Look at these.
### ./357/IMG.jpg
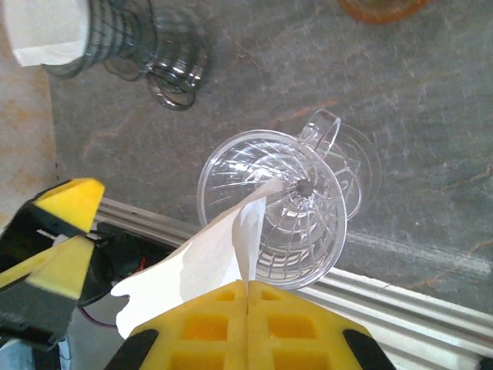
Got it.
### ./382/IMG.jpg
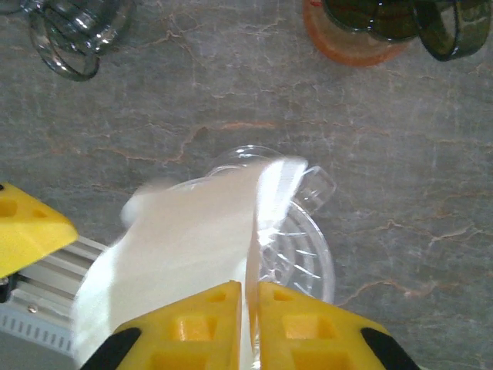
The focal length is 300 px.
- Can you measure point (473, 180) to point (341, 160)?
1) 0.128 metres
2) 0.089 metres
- 1
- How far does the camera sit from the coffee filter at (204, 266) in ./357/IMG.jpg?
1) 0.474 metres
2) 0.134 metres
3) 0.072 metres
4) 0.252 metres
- 2
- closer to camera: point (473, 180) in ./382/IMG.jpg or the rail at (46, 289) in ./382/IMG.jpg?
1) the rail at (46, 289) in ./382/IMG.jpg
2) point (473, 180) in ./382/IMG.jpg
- 2
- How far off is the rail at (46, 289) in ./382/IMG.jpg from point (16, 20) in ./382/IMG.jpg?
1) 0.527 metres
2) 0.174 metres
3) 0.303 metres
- 3
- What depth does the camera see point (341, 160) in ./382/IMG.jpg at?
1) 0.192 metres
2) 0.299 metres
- 2
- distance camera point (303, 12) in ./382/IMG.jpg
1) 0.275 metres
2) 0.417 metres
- 1
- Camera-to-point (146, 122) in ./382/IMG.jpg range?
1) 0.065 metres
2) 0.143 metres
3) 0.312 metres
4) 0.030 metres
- 3
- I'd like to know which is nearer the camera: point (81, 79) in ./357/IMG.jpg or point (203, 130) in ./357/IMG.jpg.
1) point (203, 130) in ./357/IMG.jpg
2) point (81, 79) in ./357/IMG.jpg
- 1
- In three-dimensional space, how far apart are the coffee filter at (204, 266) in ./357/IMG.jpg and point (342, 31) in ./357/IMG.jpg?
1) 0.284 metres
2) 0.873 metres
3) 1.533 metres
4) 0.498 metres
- 1
